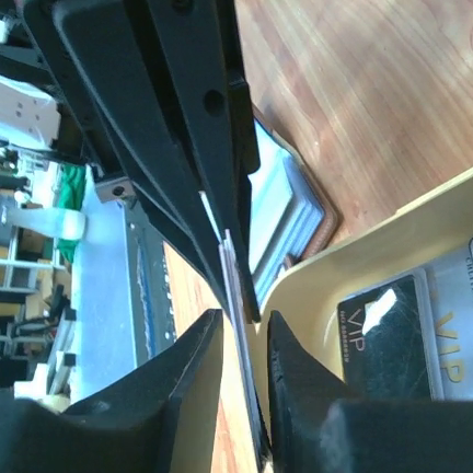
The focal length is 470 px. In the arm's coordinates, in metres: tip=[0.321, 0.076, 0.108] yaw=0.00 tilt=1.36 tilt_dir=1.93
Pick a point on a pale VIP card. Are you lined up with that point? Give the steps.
Pale VIP card: pixel (460, 322)
Going straight down, the gripper lands at: (420, 339)
Error right in the image ≈ 0.019 m
Error up in the image ≈ 0.004 m
Image right, in the arm's axes = (cos(yaw), sin(yaw)) = (cos(0.00), sin(0.00)) = (1.000, 0.000)
Image up, in the arm's axes = (-sin(yaw), cos(yaw)) = (0.000, 1.000)
Move = error right · image right + error up · image up = 0.019 · (1.000, 0.000) + 0.004 · (0.000, 1.000) = (0.019, 0.004) m
New position = tip + move = (0.321, 0.076) + (0.019, 0.004) = (0.340, 0.080) m
Length of the move = √(0.019² + 0.004²) = 0.019 m
Lined up (within 0.02 m)? 0.019 < 0.02, so yes
